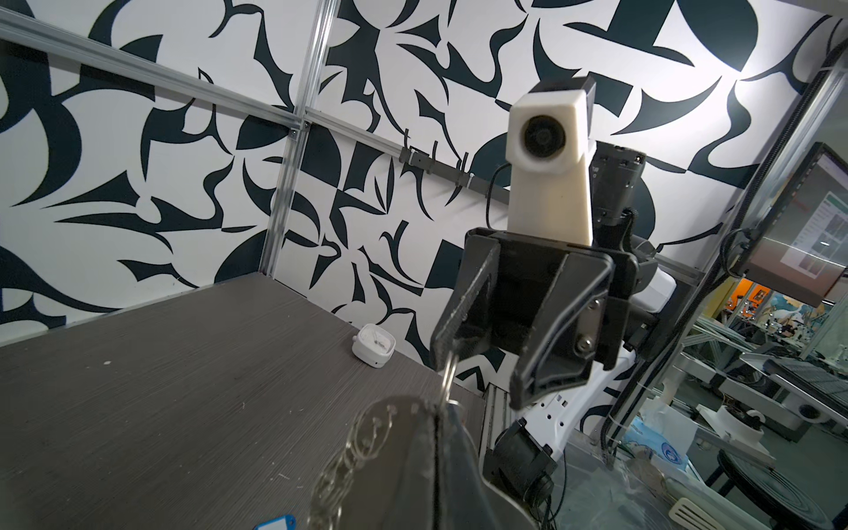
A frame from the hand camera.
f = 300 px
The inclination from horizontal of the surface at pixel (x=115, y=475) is 0 degrees.
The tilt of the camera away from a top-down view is 73 degrees.
